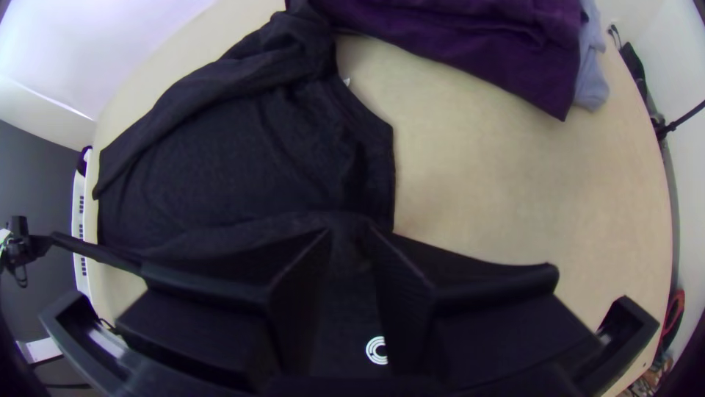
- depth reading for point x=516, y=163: 0.172 m
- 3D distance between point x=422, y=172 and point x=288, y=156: 0.119 m
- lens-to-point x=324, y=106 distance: 0.218 m
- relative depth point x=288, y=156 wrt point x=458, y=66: 0.038 m
